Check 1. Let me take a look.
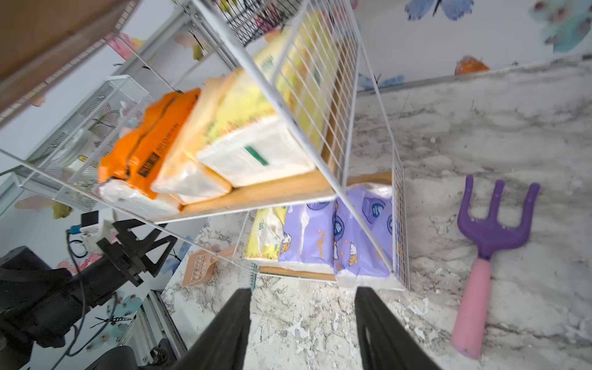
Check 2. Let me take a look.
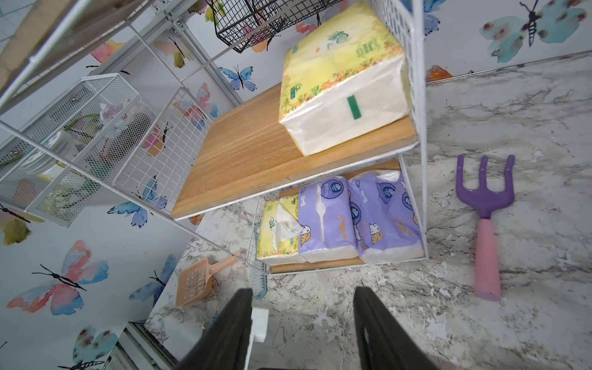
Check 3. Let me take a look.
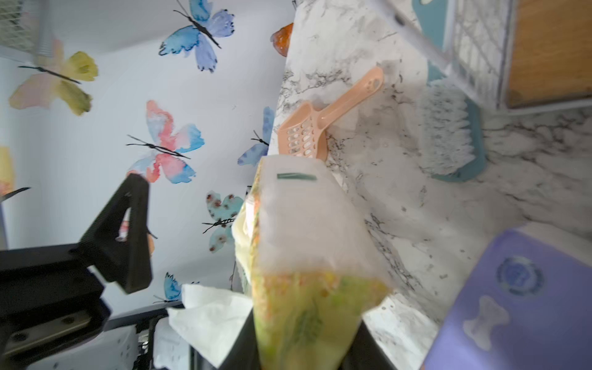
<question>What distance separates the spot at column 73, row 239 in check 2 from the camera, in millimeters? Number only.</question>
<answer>483</answer>
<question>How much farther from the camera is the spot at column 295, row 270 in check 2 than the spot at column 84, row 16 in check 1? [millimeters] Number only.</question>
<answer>239</answer>
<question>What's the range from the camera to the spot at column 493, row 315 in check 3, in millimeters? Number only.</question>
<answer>92</answer>
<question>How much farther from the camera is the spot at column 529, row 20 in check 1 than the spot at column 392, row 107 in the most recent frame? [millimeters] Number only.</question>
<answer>144</answer>
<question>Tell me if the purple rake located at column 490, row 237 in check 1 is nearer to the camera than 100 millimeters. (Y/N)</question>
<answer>N</answer>
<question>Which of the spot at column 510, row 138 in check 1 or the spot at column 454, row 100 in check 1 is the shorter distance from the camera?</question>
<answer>spot at column 510, row 138 in check 1</answer>
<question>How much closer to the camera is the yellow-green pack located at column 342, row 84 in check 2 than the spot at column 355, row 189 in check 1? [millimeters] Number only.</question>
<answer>218</answer>
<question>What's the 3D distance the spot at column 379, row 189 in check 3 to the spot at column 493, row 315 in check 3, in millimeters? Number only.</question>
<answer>125</answer>
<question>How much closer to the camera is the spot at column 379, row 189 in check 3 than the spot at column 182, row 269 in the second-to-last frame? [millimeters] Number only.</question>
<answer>372</answer>
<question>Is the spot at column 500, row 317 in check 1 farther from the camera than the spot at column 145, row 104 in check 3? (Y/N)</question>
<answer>N</answer>
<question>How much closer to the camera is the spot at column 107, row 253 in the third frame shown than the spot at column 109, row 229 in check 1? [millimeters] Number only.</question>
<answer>222</answer>
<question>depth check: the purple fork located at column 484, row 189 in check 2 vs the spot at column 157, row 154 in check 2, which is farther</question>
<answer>spot at column 157, row 154 in check 2</answer>
